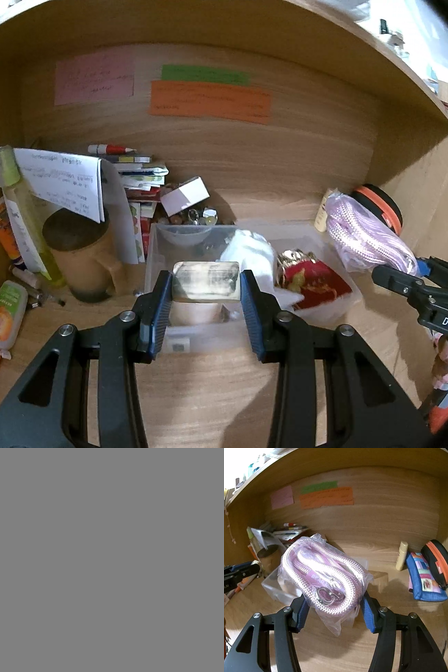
**Question:** How far does the brown mug at (83, 255) lie from the point of view of this shot? Use millimeters. Number only.
**Answer:** 187

**Question:** Tell me: the yellow-green bottle at (24, 214) or the point at (138, 173), which is nearer the camera?
**Answer:** yellow-green bottle at (24, 214)

**Question:** what is distance of the point at (220, 109) to the camera
Use millimeters. Number only.
**Answer:** 318

**Question:** What depth does the camera see the point at (236, 95) at? Use millimeters. Number only.
**Answer:** 309

**Question:** the depth at the point at (286, 234)? Use millimeters. Number only.
**Answer:** 347

**Question:** The point at (34, 269) or the point at (232, 154), which one's closer?
**Answer:** point at (34, 269)

**Question:** Compute the norm of the vector from the yellow-green bottle at (24, 214) to the point at (286, 234). Use millimeters. Number only.
**Answer:** 384

**Question:** Depth of the point at (230, 66) from the viewer? Use millimeters. Number only.
**Answer:** 276

